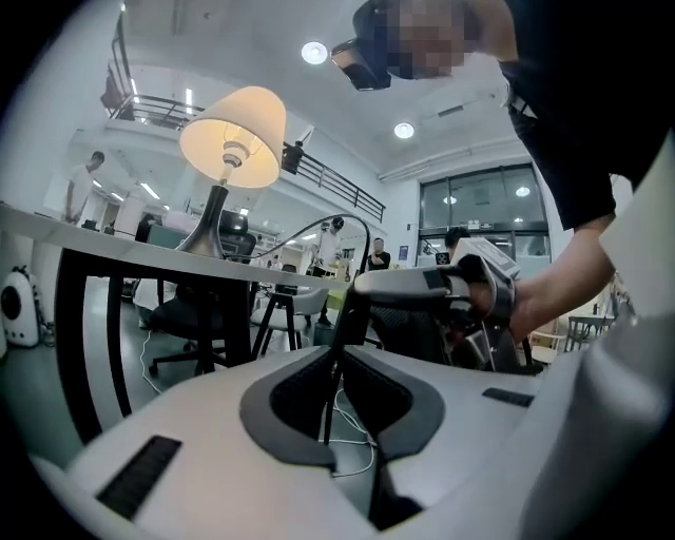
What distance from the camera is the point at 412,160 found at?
4221 mm

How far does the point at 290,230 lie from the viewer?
4.412 m

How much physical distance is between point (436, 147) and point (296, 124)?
13.481 ft

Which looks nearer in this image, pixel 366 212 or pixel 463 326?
pixel 463 326

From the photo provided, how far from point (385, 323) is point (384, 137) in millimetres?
5615

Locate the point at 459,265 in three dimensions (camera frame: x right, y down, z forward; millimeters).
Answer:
(115, -5, 130)

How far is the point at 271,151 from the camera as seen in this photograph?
0.220 metres

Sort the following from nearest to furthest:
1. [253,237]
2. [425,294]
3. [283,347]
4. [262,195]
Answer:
[425,294]
[253,237]
[283,347]
[262,195]

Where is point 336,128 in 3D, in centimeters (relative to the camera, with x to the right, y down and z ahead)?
(-3.7, -409.8, 368.8)

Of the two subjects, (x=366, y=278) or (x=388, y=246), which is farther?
(x=388, y=246)

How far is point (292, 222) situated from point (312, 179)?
4.496 feet

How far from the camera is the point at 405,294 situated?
117mm

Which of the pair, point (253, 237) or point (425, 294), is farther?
point (253, 237)

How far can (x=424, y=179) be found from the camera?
4.334 m

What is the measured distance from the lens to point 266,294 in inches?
80.68

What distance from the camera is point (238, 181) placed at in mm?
325

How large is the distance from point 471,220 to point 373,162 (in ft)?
11.958

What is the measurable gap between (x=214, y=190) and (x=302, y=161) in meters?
4.204

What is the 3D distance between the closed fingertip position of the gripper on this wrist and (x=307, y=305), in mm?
846

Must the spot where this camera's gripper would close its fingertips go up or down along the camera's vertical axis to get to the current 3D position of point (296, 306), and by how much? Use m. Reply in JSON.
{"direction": "down", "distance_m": 0.152}

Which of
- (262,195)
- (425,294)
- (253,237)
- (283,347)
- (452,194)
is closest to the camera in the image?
(425,294)

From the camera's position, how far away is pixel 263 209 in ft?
12.951

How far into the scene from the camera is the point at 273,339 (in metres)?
1.626

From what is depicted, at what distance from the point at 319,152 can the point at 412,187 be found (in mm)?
3060

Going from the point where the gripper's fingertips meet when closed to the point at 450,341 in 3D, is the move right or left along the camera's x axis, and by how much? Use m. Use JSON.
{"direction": "right", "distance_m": 0.109}

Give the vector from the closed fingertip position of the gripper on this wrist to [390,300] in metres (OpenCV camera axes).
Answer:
(0.033, -0.030, 0.009)

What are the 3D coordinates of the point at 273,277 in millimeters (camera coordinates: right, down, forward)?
(-70, 8, 165)
